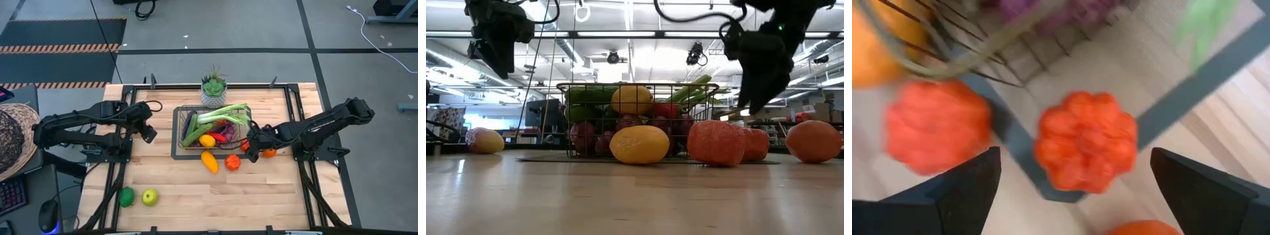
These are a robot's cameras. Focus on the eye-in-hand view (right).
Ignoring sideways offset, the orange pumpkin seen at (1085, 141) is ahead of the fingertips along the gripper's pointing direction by 3.4 cm.
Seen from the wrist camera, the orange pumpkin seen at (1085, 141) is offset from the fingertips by 0.8 cm to the right.
